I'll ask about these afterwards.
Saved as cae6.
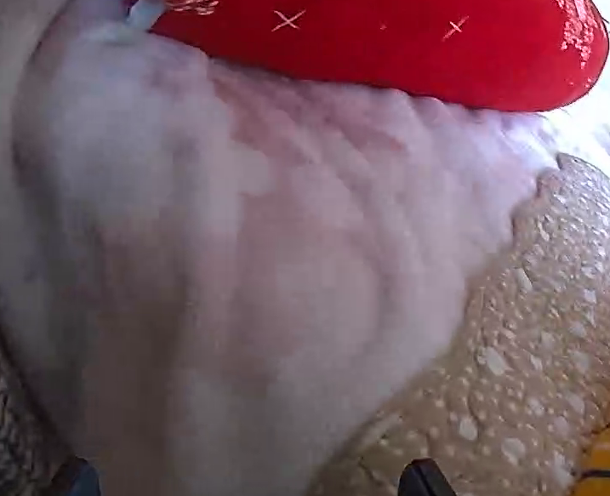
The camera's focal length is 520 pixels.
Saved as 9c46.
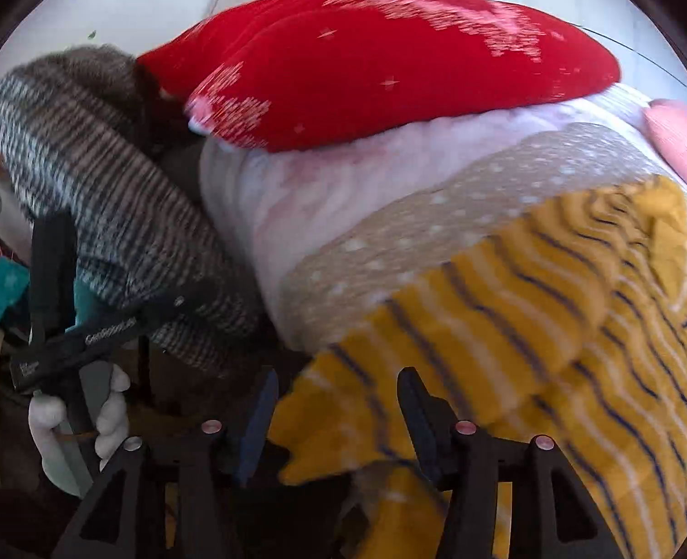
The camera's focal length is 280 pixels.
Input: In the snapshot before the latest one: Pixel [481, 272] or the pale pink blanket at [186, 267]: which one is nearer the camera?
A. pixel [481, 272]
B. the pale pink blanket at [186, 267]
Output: B
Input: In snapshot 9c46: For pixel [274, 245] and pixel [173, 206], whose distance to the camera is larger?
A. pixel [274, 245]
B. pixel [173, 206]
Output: B
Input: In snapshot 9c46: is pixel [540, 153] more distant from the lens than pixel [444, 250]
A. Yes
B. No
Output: A
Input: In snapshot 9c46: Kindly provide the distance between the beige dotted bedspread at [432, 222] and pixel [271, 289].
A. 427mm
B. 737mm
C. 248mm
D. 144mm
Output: D
